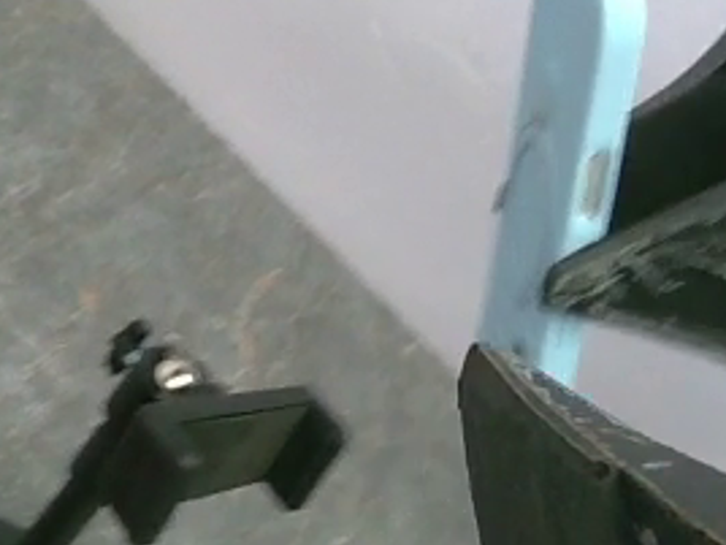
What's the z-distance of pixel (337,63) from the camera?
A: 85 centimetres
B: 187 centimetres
A
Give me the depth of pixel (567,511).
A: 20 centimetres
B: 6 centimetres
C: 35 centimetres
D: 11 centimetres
D
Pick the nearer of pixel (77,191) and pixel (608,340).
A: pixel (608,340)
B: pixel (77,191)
B
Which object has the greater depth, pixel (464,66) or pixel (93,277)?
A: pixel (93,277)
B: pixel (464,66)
B
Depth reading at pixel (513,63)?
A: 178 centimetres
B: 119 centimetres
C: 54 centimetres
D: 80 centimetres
D
